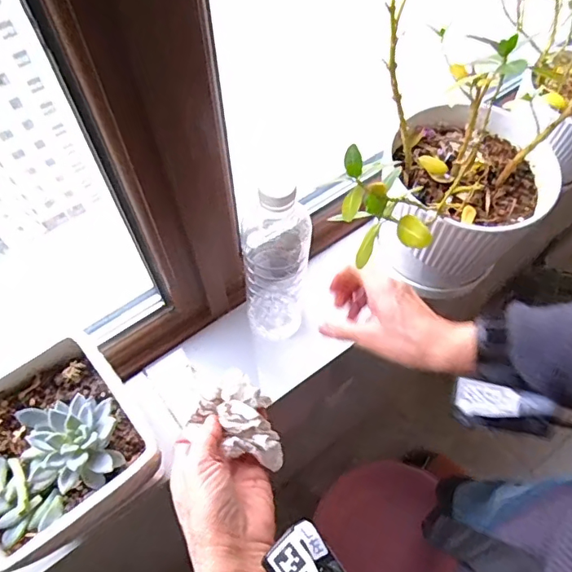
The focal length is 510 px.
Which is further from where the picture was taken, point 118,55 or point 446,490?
point 446,490

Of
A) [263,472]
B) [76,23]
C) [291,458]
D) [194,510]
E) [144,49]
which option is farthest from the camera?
[291,458]

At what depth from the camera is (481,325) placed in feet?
1.34

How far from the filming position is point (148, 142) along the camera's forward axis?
0.35m

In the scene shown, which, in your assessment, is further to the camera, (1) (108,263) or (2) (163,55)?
(1) (108,263)

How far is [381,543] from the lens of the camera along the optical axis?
43.10 inches

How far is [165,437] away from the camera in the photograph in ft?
1.74

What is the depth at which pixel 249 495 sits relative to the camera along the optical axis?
370mm

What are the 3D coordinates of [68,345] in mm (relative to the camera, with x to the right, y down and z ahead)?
(-195, 54, 455)

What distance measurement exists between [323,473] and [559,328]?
0.97 metres

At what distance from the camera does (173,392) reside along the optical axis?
0.56 m

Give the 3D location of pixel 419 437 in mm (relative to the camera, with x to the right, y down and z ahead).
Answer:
(321, 364, 1214)

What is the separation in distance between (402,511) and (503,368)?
2.780 ft

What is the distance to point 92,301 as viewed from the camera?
27.60 inches

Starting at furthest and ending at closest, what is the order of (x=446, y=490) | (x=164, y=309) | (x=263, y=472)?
(x=446, y=490) → (x=164, y=309) → (x=263, y=472)

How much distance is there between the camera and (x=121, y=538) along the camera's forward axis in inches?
46.60

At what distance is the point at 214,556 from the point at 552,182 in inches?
17.63

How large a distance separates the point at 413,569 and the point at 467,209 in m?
0.88

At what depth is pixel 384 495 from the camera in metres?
1.12

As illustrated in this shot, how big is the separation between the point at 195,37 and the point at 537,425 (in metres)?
0.35

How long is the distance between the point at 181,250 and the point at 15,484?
0.23 metres

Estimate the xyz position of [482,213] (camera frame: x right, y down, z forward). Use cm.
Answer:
(21.0, -7.7, 54.3)

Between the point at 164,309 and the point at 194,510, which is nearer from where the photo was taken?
the point at 194,510
